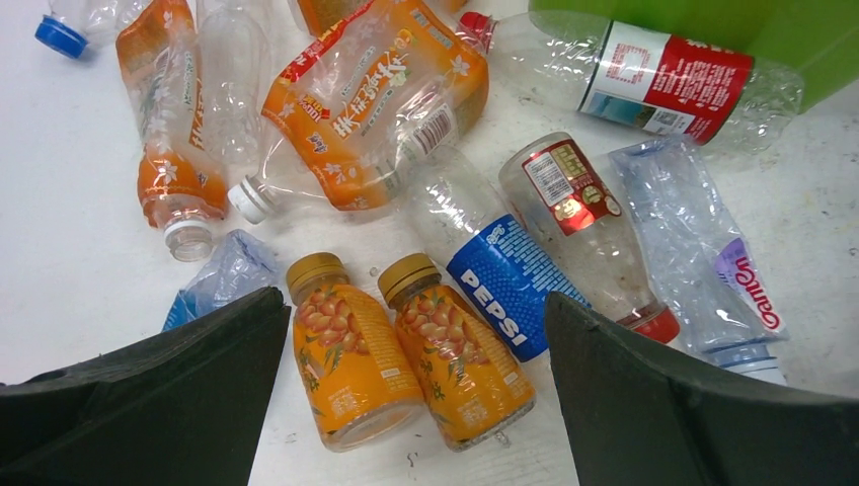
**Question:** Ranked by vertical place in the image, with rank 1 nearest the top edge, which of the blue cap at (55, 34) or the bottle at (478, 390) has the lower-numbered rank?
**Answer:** the blue cap

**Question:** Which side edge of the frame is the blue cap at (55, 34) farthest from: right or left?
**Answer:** right

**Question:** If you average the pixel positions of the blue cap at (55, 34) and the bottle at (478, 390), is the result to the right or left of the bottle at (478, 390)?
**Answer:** left

